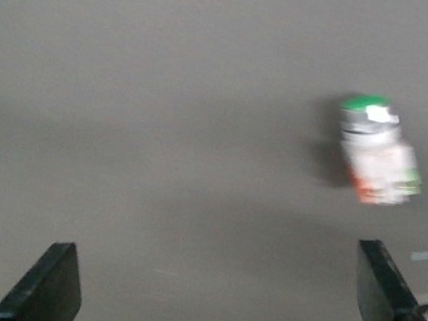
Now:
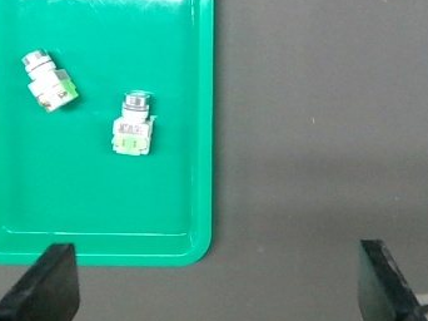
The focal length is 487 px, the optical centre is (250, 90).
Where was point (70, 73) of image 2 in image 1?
out of view
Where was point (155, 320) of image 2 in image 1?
out of view
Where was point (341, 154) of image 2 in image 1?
[90, 184]
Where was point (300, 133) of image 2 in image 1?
[30, 134]
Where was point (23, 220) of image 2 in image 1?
out of view
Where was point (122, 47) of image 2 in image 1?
out of view
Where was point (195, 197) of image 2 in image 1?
out of view
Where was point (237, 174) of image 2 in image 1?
out of view
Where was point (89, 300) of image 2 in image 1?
out of view
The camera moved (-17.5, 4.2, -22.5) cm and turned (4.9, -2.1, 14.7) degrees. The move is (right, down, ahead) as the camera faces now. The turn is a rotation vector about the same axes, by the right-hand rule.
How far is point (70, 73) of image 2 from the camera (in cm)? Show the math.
Same point in image 1: out of view, so can't triangulate
Depth by eye ~ 53.4 cm
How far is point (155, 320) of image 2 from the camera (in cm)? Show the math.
Same point in image 1: out of view, so can't triangulate
Depth by eye ~ 56.5 cm
